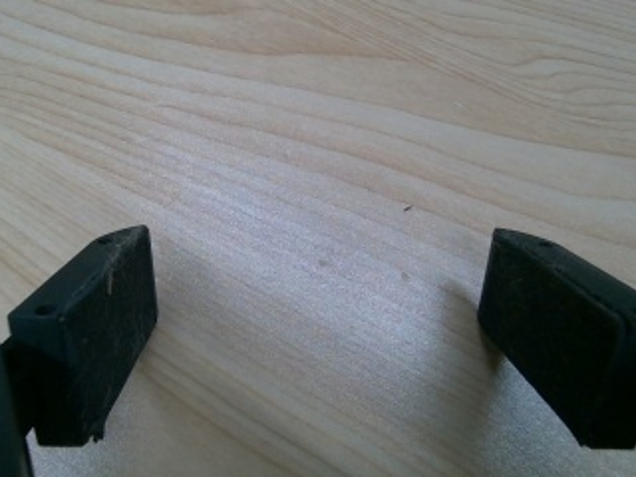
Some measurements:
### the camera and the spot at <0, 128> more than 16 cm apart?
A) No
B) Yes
A)

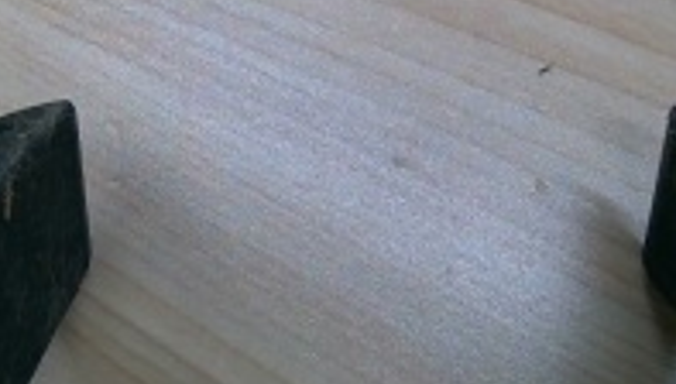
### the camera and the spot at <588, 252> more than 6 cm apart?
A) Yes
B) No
A)

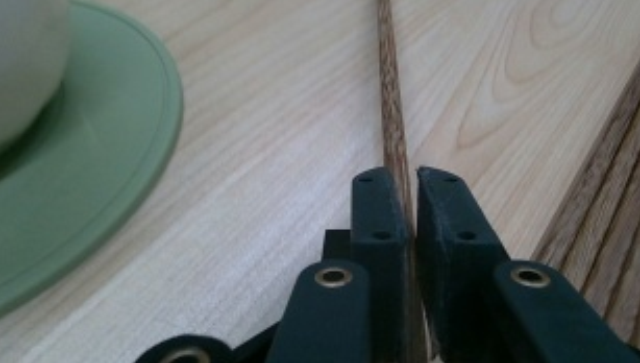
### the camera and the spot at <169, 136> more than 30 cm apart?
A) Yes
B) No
B)

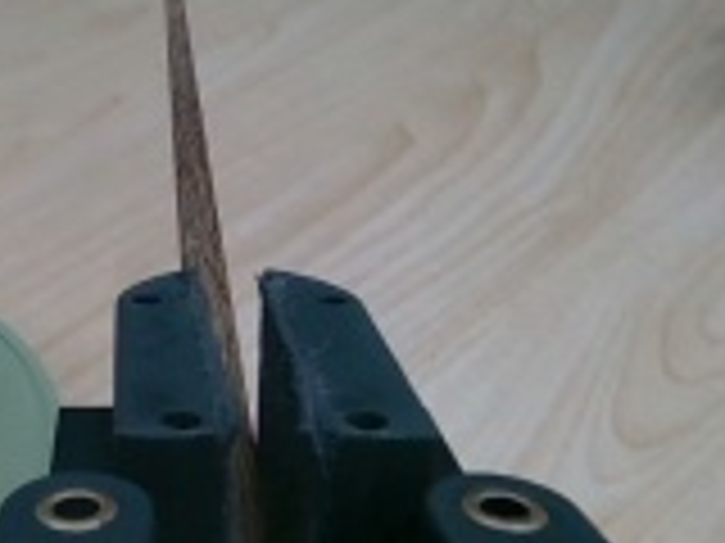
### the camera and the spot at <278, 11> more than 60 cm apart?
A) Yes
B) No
B)

